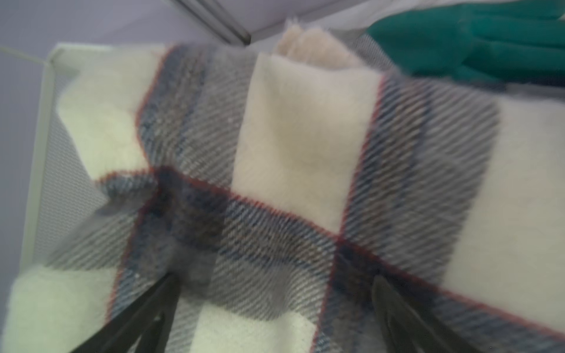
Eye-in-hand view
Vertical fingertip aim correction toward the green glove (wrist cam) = up
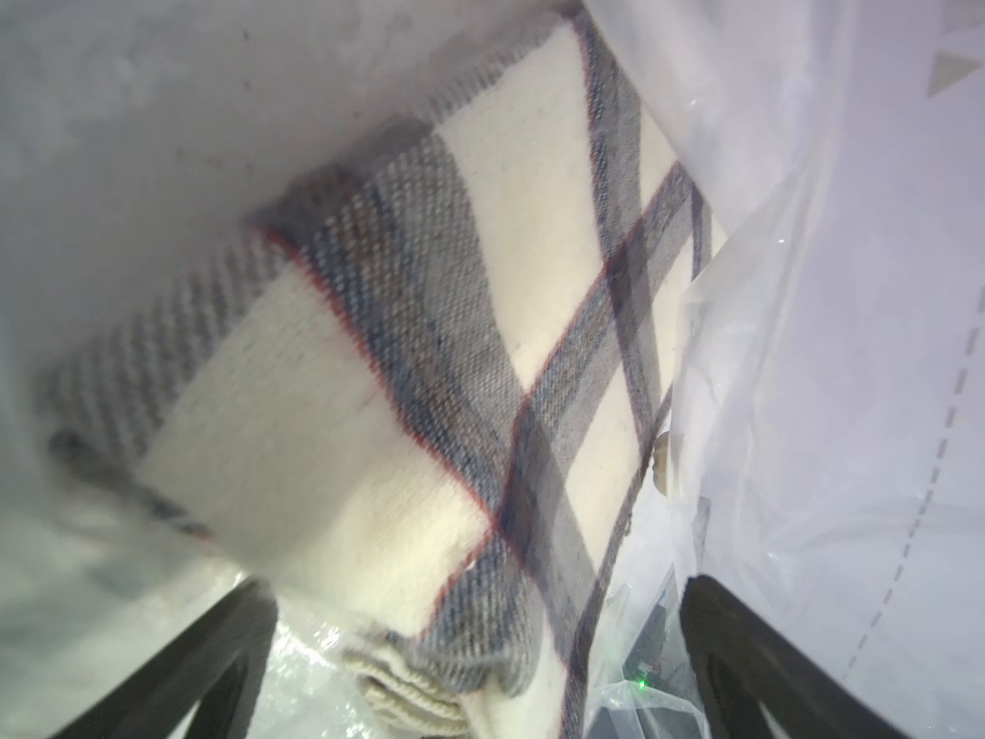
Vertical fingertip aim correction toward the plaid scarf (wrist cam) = up
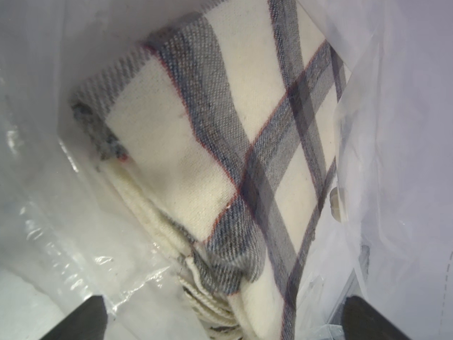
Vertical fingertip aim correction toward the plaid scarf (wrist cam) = up
